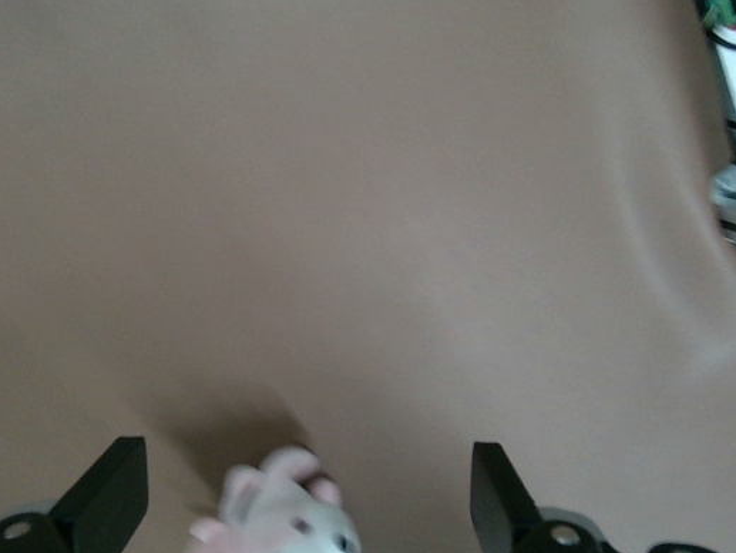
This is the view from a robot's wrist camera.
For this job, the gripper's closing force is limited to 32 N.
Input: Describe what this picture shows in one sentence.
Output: A pale plush toy with pink parts sits at the bottom edge of a plain beige-brown surface, between two black gripper fingers, with some partly visible items in the upper right corner.
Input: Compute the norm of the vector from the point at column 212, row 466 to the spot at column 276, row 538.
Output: ~13.7 cm
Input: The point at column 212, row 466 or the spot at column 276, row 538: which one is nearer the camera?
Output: Pretty sure it's the spot at column 276, row 538.
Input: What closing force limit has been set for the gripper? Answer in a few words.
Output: 32 N
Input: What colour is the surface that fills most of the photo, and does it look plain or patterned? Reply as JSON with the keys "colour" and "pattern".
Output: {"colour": "beige-brown", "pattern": "plain"}
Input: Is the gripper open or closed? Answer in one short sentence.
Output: The gripper is open.
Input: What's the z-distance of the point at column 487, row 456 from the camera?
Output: Its depth is about 14.1 cm.
